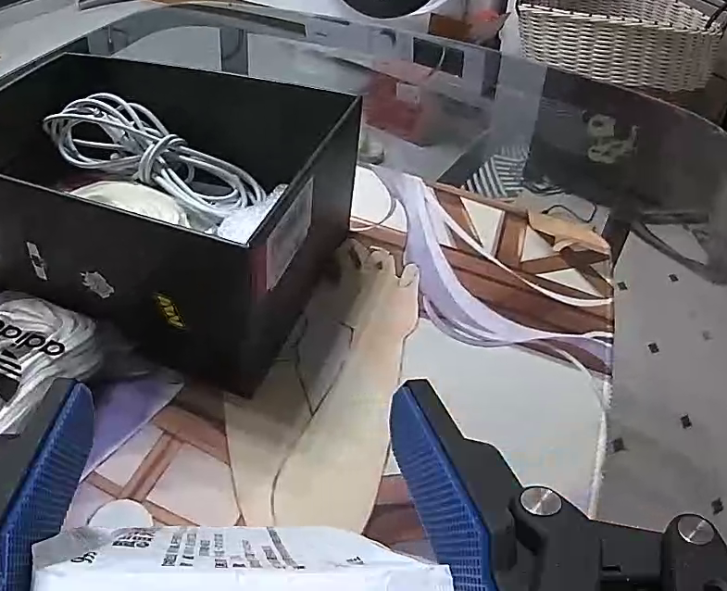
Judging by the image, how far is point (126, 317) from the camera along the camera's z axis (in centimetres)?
20.1

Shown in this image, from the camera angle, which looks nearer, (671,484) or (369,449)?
(369,449)

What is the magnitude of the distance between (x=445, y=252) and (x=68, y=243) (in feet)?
0.593

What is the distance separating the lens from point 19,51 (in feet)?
5.215

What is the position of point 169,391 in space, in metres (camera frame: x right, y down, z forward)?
(-0.073, 0.038, 0.207)

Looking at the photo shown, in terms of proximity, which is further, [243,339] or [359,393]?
[359,393]

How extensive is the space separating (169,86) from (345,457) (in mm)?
199

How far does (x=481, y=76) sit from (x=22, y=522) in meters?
0.565

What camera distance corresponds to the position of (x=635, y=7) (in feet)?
3.793

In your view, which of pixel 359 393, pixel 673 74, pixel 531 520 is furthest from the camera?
pixel 673 74

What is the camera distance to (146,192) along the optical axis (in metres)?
0.260

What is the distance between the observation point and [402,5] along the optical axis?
4.220ft

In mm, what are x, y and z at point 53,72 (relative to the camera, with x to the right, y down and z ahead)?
(-166, -122, 259)

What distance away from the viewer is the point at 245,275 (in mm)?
167

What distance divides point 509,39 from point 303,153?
118.8 centimetres

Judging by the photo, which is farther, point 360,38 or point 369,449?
point 360,38

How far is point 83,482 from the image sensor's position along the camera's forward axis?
17.3cm

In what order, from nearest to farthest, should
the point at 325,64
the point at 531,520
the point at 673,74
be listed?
the point at 531,520 < the point at 325,64 < the point at 673,74

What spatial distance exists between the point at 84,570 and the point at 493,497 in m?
0.064

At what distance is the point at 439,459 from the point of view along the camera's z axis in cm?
9.7

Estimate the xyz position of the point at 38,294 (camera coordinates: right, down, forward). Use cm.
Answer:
(-13.7, 0.1, 21.4)

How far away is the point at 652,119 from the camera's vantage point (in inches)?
19.91

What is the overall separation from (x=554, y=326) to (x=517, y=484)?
182 millimetres
